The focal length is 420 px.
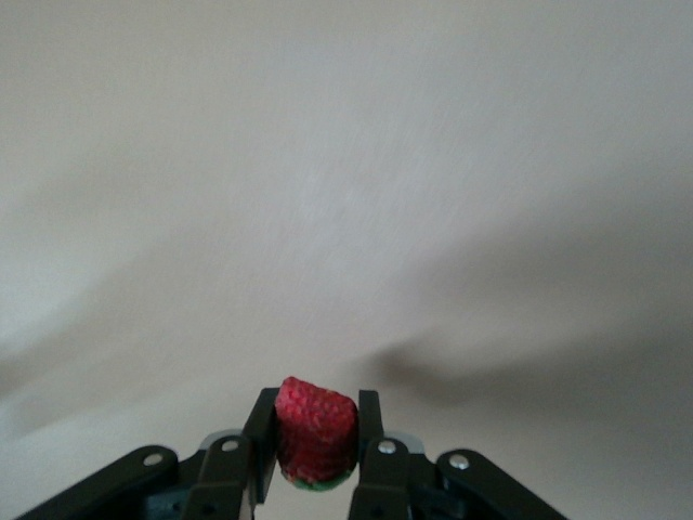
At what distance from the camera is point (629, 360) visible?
0.564 feet

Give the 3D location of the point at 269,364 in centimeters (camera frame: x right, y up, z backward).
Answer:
(-4.3, -5.5, -22.3)

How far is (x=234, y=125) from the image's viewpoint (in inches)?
8.50

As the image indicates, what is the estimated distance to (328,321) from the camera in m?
0.210

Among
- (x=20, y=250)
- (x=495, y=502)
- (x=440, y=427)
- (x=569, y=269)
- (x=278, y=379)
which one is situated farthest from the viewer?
(x=20, y=250)

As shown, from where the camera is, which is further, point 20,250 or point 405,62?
point 20,250

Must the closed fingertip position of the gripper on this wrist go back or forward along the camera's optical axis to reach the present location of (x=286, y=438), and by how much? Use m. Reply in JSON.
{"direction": "back", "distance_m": 0.029}

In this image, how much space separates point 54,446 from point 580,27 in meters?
0.380

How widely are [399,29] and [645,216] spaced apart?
13.1cm

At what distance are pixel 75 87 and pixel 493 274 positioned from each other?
0.256m

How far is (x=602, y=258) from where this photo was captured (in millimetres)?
172

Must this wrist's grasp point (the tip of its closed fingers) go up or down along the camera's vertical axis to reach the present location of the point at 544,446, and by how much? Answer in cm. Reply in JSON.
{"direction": "down", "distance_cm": 2.3}

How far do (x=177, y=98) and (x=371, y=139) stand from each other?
4.41 inches

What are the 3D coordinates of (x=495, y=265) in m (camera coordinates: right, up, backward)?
(0.064, -0.002, -0.184)

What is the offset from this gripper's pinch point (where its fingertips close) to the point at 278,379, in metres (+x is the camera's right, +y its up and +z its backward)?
(-0.026, -0.003, -0.058)

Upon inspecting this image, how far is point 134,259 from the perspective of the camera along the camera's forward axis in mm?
243

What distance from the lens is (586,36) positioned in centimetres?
16.6

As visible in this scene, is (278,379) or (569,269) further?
(278,379)

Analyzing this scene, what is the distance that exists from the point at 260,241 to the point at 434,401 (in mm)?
117

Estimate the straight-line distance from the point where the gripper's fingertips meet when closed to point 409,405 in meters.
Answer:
0.056

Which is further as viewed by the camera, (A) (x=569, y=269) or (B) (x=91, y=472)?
(B) (x=91, y=472)

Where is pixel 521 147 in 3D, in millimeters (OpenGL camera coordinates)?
(73, 48, -177)

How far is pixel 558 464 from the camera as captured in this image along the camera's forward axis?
0.184 metres

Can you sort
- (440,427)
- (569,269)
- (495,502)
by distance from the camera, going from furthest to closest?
(440,427), (569,269), (495,502)

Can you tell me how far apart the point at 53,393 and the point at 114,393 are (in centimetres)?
5.2

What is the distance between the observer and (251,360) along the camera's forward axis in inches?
8.89

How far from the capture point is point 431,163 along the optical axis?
0.188 m
